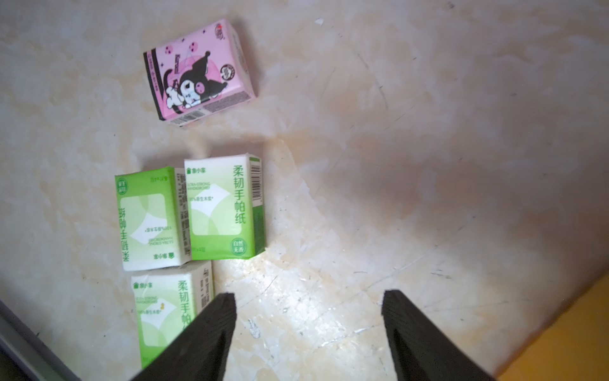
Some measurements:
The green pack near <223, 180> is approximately 57mm in width.
